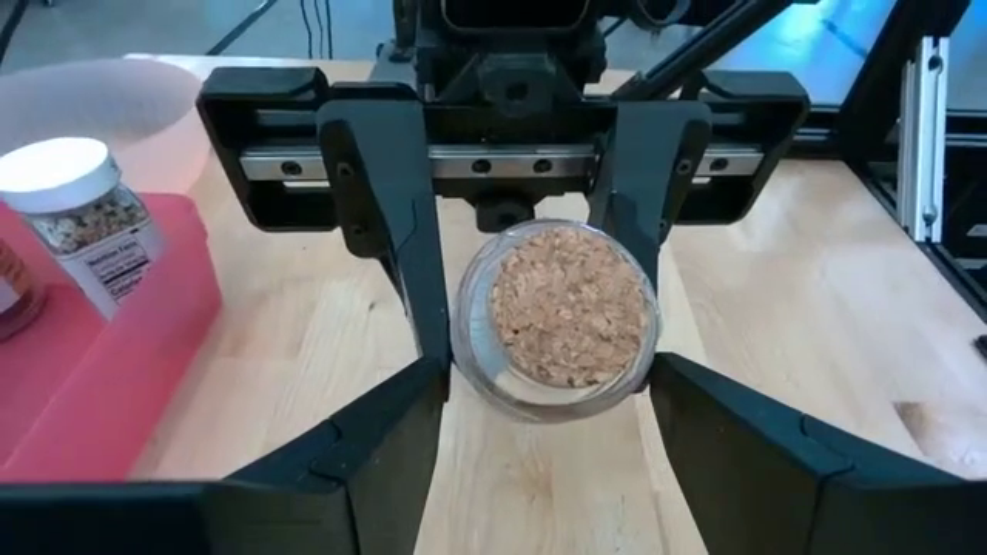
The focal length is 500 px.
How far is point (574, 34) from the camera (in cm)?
15.6
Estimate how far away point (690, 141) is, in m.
0.146
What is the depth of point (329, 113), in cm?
13.4
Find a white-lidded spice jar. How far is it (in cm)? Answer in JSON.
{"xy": [64, 190], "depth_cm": 21.0}
